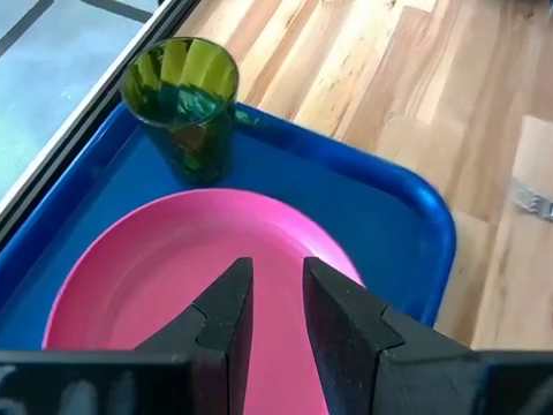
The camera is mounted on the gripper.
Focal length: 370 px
Q1. Sorting detections by x ascending, would the tray at pixel <369, 201> come after or before an object sitting exactly at the image centre?
A1. after

Q2. Sideways bump of the green cup with the gripper: leading edge is left or right, camera view?
A2. left

